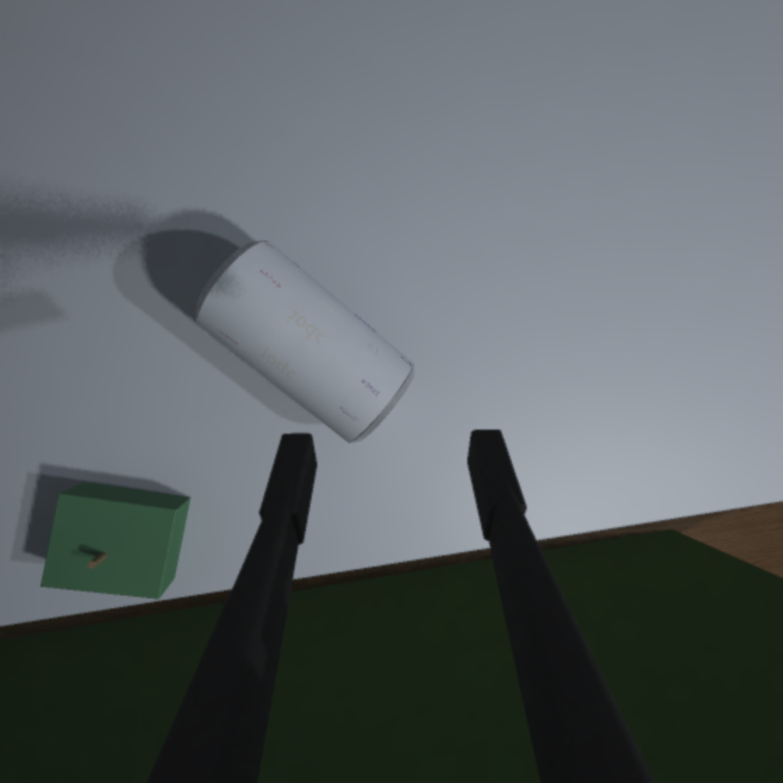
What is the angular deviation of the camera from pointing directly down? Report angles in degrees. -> around 9 degrees
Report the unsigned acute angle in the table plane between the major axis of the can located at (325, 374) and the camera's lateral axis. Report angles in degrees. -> around 39 degrees
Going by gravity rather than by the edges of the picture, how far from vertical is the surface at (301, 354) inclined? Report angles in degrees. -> around 75 degrees
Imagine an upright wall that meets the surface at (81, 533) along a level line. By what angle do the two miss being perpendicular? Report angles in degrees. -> around 0 degrees
